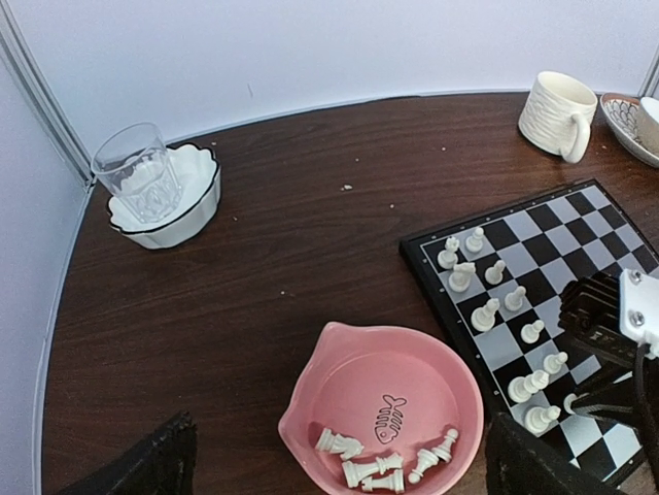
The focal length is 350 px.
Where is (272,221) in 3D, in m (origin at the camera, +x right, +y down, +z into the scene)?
(-0.070, -0.038, 0.356)

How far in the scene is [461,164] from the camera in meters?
0.39

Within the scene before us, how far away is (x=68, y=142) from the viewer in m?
0.41

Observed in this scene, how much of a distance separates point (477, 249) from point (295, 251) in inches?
6.74

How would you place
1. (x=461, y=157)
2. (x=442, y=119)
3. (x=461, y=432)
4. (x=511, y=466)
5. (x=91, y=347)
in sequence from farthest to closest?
(x=442, y=119) > (x=461, y=157) > (x=91, y=347) > (x=461, y=432) > (x=511, y=466)

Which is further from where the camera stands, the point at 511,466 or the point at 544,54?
the point at 544,54

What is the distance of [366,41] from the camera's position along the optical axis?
0.43 meters

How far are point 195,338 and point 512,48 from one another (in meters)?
0.62

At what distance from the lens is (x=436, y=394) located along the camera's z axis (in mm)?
236

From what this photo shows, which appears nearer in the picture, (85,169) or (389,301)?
(389,301)

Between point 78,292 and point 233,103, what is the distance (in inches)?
13.42

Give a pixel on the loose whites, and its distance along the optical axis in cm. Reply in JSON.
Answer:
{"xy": [375, 470], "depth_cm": 20.0}

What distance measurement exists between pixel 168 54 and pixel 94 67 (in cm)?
11.7

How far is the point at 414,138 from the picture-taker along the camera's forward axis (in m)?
0.42

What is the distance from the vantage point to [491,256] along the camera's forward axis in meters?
0.29

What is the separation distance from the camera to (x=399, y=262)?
317 millimetres

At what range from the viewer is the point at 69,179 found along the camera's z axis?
1.405ft

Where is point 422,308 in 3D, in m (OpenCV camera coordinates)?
(0.071, 0.044, 0.289)
